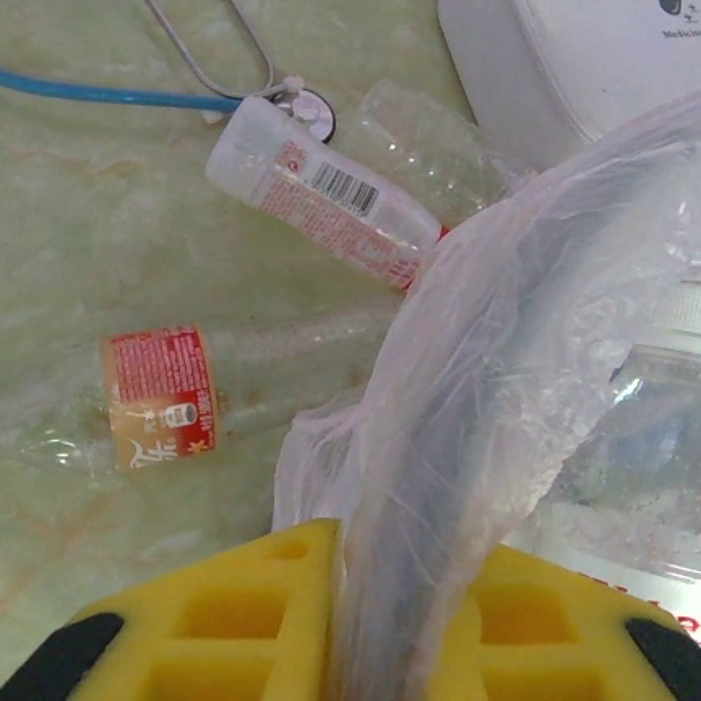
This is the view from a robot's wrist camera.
Operator: If I'm facing the camera, should I look to my left or right of the blue stethoscope @ (305,104) to find the red label @ (158,375)?
Robot: Right.
Operator: If the image were displayed upside down on a monitor, which of the red label @ (158,375) or the blue stethoscope @ (305,104) would a viewer see further down the screen?
Robot: The blue stethoscope.
Operator: For the red label @ (158,375) to have a larger x coordinate than the blue stethoscope @ (305,104), which way must the x-axis increase across the image: right or left?
Robot: Left.
Operator: If you convert top-origin pixel y to y-up coordinates using y' = height - y, which has the smaller y', the blue stethoscope @ (305,104) or the red label @ (158,375)?
Robot: The red label.
Operator: Suppose someone stood far beyond both objects, looking straight back toward the camera. Which would be farther from them, the blue stethoscope @ (305,104) or the red label @ (158,375)?
Robot: The red label.
